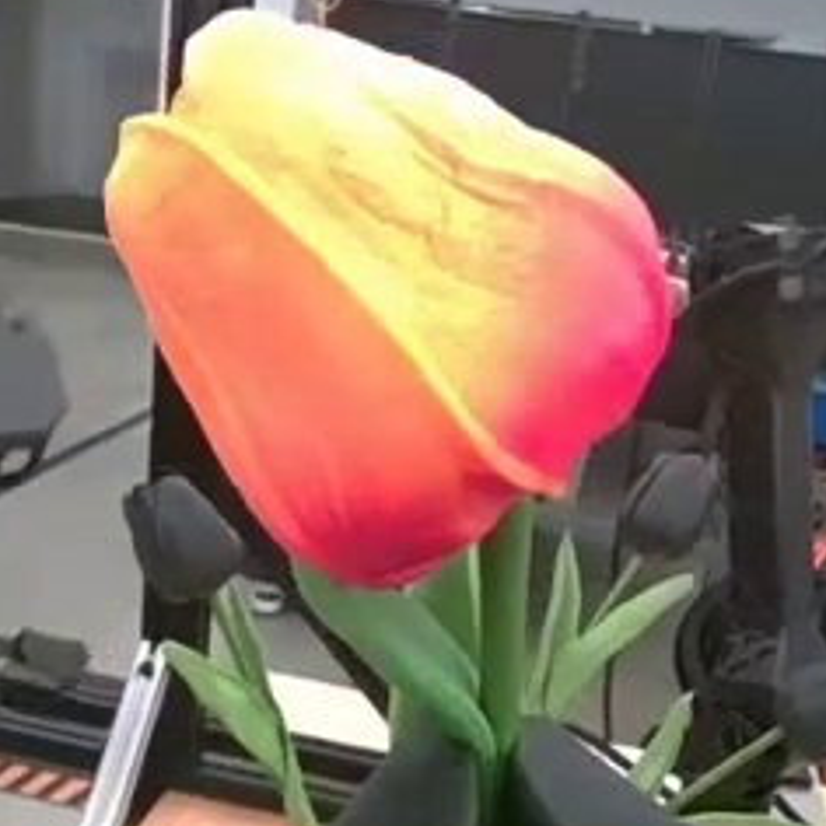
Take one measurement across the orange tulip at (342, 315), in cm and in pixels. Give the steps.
Real size ≈ 3.5 cm
Edge pixels: (225, 467), (500, 110)
Size in the image = √((500 - 225)² + (467 - 110)²) = 451 px
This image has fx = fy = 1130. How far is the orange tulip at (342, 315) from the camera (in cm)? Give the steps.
Depth = focal length × real size / size in the image = 1130 × 3.5 / 451 = 8.8 cm
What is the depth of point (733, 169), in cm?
432.7
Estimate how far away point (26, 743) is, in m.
0.782
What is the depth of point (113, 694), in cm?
82.7
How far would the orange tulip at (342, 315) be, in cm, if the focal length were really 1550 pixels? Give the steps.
Depth = focal length × real size / size in the image = 1550 × 3.5 / 451 = 12.0 cm
